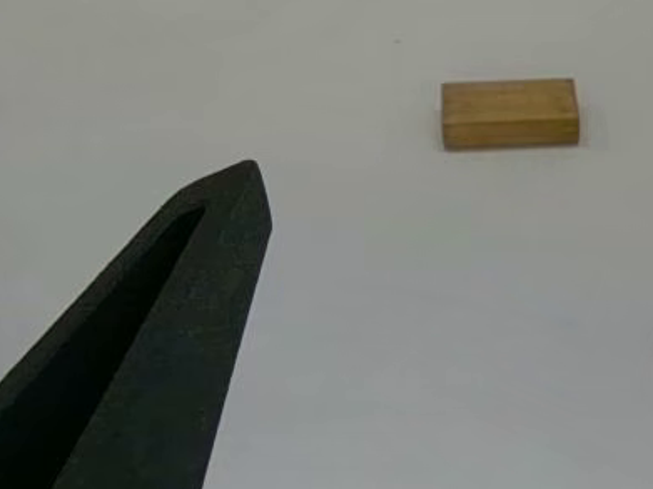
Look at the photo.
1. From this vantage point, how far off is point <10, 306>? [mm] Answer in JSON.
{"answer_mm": 426}
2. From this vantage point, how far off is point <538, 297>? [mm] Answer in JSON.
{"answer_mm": 387}
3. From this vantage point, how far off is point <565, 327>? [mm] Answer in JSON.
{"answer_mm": 374}
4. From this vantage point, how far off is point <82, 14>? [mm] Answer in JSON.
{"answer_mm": 565}
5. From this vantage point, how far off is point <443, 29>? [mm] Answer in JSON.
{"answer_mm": 517}
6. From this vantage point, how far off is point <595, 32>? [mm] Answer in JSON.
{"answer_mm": 499}
